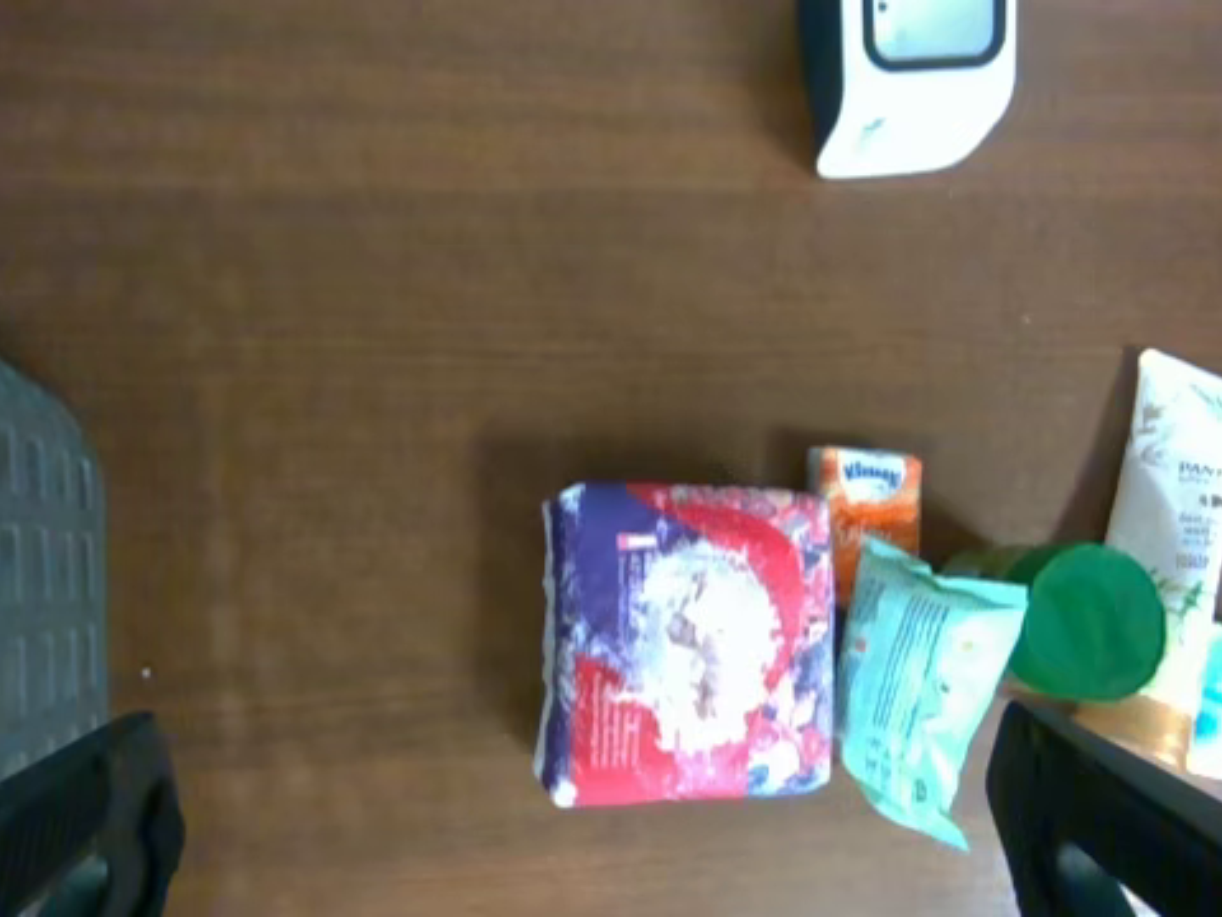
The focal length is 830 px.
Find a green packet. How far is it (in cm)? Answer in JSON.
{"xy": [933, 625], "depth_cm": 34.8}
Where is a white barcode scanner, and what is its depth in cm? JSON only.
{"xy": [910, 59], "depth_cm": 38.8}
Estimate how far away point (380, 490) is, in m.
0.399
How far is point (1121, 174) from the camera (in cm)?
47.3
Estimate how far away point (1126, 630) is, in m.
0.347
